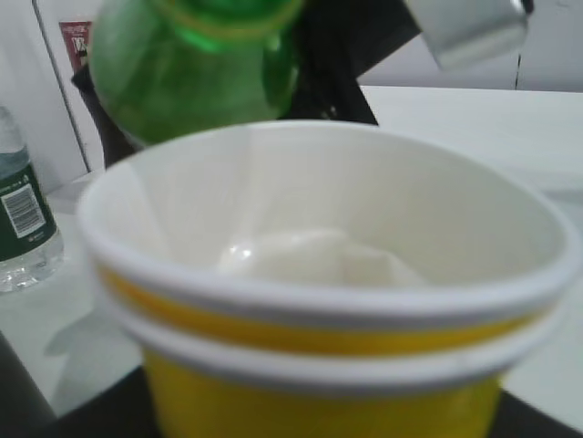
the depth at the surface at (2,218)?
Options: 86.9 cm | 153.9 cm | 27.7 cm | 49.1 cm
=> 27.7 cm
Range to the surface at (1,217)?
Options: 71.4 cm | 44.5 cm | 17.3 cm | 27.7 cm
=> 27.7 cm
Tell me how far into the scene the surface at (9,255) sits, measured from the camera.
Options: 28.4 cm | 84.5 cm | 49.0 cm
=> 28.4 cm
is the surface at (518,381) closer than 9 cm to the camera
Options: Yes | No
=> No
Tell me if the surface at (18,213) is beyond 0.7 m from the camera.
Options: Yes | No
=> No
